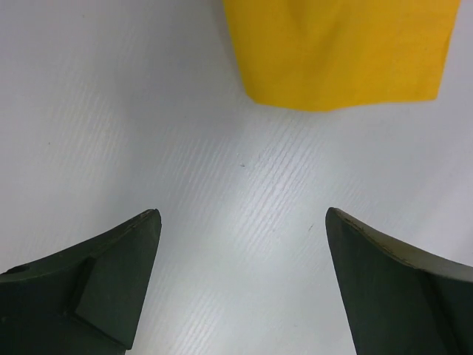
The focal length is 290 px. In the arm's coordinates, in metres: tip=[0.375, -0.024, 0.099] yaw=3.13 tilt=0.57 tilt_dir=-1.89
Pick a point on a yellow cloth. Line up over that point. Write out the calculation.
Yellow cloth: pixel (311, 55)
Going straight down, the gripper lands at: (223, 170)
Gap right in the image ≈ 0.063 m
Gap up in the image ≈ 0.083 m
Image right, in the arm's axes = (cos(yaw), sin(yaw)) = (cos(3.13), sin(3.13)) = (-1.000, 0.012)
Image up, in the arm's axes = (-sin(yaw), cos(yaw)) = (-0.012, -1.000)
Move = gap right × image right + gap up × image up = 0.063 × (-1.000, 0.012) + 0.083 × (-0.012, -1.000) = (-0.064, -0.082) m
Goal = tip + move = (0.375, -0.024) + (-0.064, -0.082) = (0.311, -0.106) m
Distance to move = √((-0.064)² + (-0.082)²) = 0.104 m
Lined up already (within 0.02 m)? 0.104 ≥ 0.02, so no
